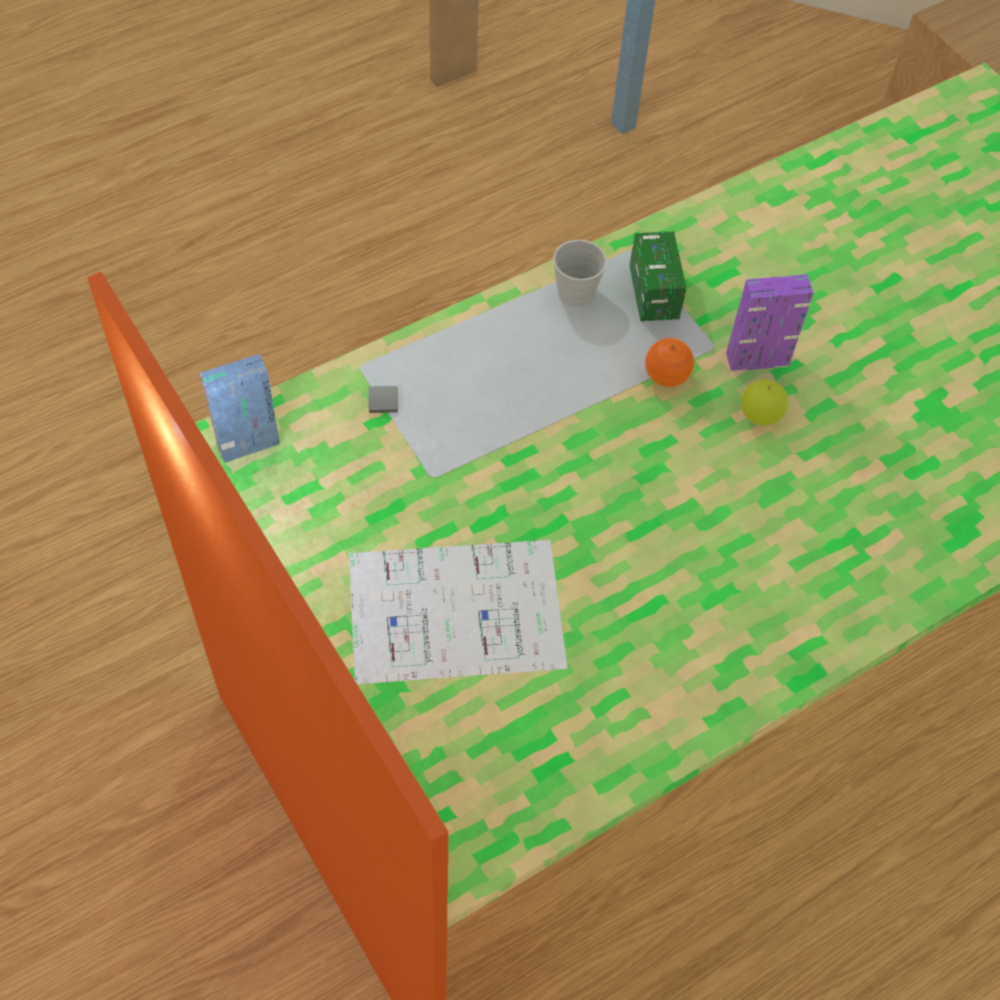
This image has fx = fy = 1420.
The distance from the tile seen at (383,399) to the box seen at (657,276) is 0.48 m.
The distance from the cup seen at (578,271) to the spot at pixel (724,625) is 0.67 m.
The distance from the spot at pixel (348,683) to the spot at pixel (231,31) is 2.98 m.
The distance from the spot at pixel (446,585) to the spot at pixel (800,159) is 1.07 m.
